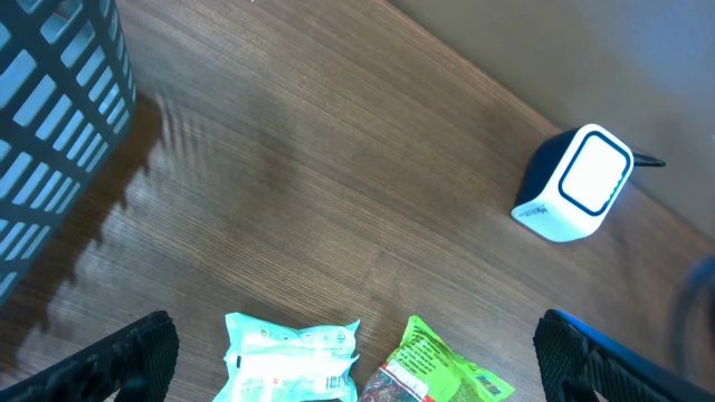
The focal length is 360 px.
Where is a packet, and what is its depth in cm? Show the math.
Pixel: (288, 363)
Edges: (226, 357), (354, 361)
Apparent span = sqrt((354 - 226)^2 + (361 - 357)^2) = 128 px
Real span ≈ 11.3 cm
Depth = focal length * real span / apparent span = 360 * 11.3 / 128 = 31.8 cm
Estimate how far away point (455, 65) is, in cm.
46.9
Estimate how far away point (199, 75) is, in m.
0.364
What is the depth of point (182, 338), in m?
0.319
